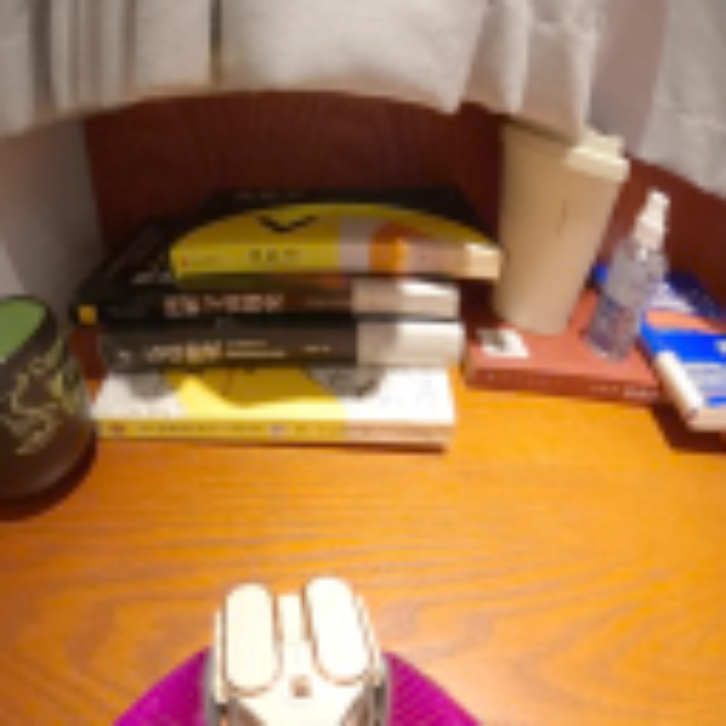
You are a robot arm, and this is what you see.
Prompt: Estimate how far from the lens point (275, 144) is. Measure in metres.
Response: 0.389 m

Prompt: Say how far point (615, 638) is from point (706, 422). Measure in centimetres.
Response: 18.0 cm

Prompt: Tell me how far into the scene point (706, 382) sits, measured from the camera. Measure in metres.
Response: 0.306 m

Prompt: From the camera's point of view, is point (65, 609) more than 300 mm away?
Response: no

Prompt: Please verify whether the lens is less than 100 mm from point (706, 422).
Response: no

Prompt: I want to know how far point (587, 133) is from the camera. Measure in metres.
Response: 0.268 m

